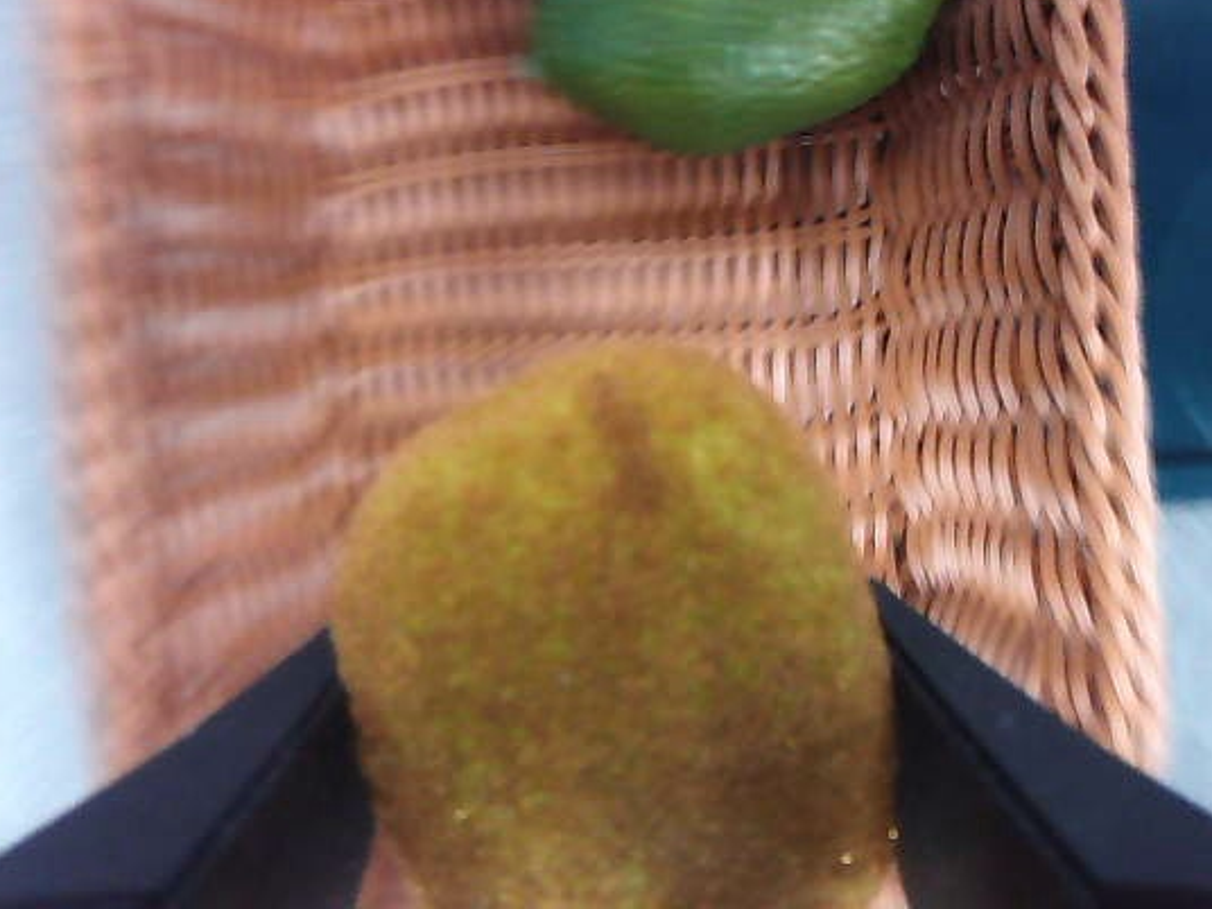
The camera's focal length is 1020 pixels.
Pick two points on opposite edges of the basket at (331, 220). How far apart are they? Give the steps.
Actual span: about 20.0 cm
Edges: (63, 296), (1137, 293)
Span in pixels = sqrt((1137 - 63)^2 + (296 - 293)^2) = 1074 px
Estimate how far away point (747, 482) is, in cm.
9.0
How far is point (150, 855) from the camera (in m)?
0.072
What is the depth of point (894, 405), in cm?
23.4
